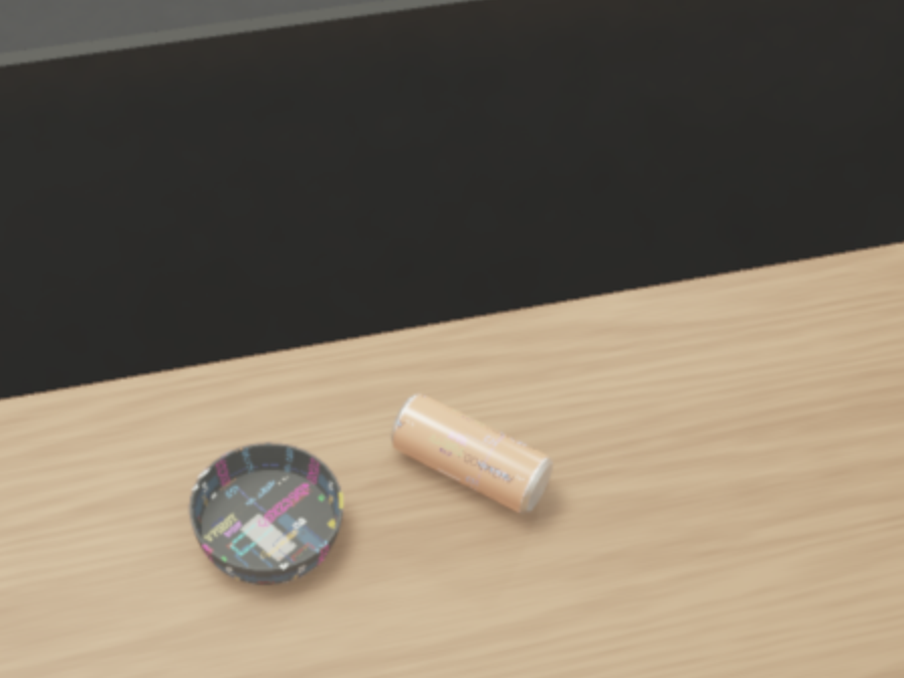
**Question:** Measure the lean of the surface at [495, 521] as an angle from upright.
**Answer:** 90 degrees

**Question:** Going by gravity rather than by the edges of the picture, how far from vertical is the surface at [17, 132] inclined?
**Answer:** 0 degrees

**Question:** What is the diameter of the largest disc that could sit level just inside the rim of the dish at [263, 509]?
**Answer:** 12.2 cm

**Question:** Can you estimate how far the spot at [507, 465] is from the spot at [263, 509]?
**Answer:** 21.0 cm

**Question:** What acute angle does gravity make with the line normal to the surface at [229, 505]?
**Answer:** 0 degrees

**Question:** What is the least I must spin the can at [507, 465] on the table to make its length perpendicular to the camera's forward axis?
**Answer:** 30 degrees

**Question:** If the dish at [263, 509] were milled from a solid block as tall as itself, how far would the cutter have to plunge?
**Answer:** 3.0 cm

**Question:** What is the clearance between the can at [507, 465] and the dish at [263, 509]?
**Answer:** 6.2 cm

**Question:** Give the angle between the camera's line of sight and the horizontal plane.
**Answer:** 48 degrees

